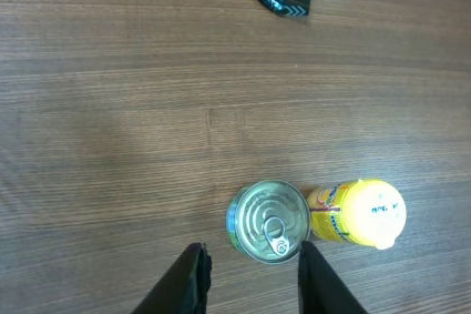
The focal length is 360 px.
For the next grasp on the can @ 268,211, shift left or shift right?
right
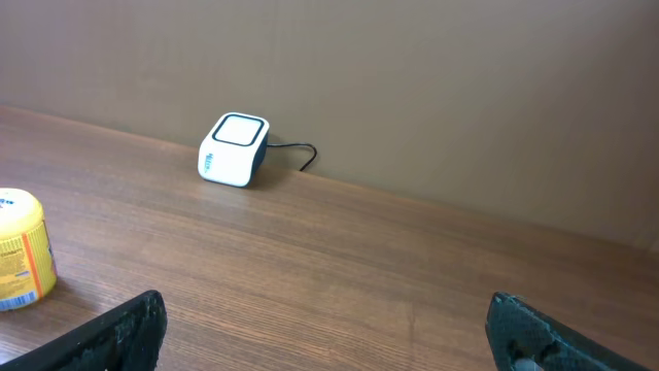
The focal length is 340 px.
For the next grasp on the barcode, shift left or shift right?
left
